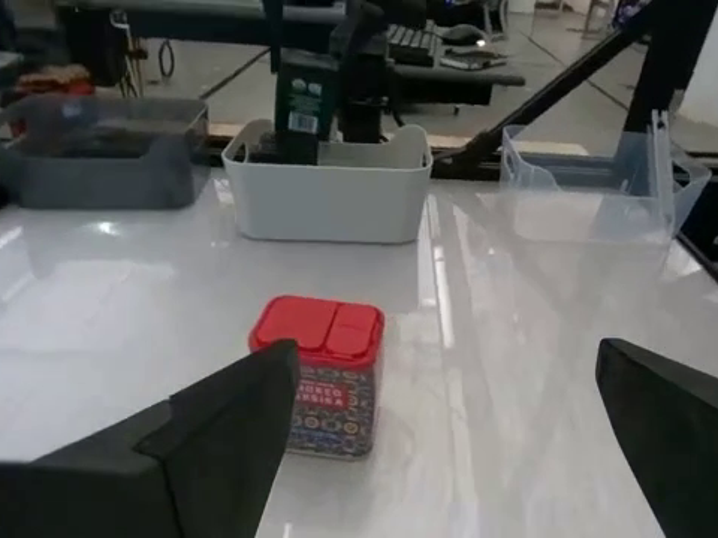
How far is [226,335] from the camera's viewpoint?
1.211 ft

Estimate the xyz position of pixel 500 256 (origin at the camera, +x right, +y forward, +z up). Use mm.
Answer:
(139, 465, 12)

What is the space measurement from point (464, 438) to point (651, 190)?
0.431 m

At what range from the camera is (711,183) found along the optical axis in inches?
23.70

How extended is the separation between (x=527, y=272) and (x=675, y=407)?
383mm

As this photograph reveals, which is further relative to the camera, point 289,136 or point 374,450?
point 289,136

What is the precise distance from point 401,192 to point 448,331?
140 millimetres

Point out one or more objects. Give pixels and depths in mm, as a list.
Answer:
- tin (316,372): 242 mm
- held block (304,91): 477 mm
- bin wall (328,189): 440 mm

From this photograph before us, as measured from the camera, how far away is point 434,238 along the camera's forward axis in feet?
1.620

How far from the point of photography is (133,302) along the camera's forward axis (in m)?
0.401

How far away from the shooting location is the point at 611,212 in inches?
18.58

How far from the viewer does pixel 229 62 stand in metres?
3.742

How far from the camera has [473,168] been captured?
2.029 ft

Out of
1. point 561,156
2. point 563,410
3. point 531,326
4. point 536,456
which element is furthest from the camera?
point 561,156

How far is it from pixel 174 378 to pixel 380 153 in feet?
1.113

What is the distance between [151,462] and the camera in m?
0.059

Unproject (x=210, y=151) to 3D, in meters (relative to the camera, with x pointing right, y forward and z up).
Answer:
(-0.185, 0.632, 0.148)

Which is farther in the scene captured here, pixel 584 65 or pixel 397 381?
pixel 584 65
